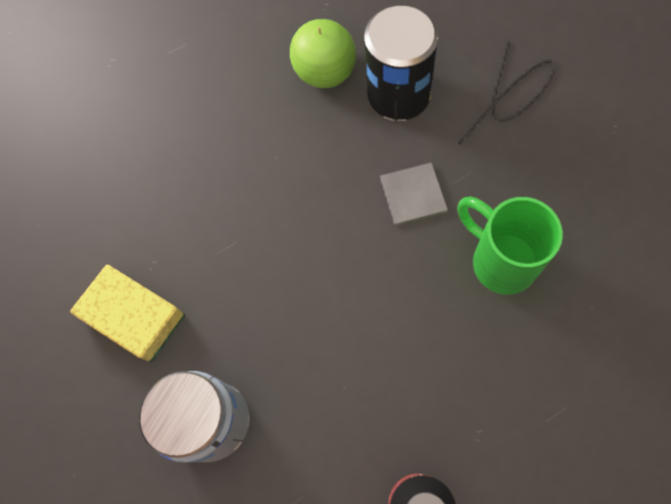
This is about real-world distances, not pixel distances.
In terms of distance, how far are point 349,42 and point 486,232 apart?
0.28m

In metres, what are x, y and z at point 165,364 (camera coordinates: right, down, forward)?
(-0.170, 0.113, 0.630)

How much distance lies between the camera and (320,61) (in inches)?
26.24

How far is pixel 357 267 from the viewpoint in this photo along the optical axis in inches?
25.49

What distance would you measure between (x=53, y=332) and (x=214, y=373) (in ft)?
0.57

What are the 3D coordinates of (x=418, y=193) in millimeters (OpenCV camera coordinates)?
(91, -64, 663)

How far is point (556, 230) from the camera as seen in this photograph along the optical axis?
1.813 ft

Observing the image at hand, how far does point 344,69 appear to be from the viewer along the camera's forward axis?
0.68 metres

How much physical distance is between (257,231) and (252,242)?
0.045 feet

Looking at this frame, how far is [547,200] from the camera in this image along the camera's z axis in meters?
0.66

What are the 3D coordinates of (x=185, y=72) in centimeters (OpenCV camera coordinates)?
(-17.8, -21.5, 74.5)

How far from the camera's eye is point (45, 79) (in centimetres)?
75.5

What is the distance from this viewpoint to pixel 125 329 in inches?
24.08

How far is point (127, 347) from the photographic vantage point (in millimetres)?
606

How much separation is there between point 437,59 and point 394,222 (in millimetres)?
219

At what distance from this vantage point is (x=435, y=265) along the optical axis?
25.26 inches

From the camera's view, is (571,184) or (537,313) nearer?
(537,313)

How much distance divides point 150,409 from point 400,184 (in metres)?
0.34

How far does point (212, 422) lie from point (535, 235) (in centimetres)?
35.5
